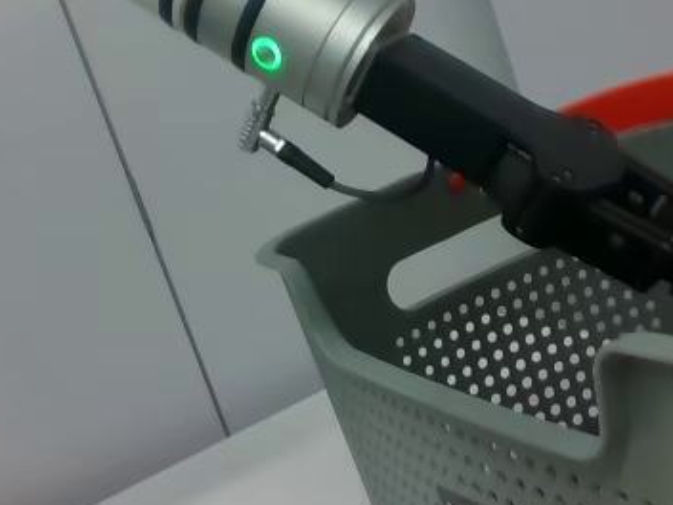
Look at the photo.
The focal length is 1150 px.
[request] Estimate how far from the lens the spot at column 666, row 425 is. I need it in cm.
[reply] Maybe 29.3 centimetres.
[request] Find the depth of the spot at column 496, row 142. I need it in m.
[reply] It's about 0.476 metres away.
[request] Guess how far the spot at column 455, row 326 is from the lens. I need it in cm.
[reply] Its depth is about 61.5 centimetres.
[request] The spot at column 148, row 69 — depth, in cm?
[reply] Looks like 88.6 centimetres.
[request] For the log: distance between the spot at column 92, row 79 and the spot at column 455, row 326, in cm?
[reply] Close to 39.7 centimetres.
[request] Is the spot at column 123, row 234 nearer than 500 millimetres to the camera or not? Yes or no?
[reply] no
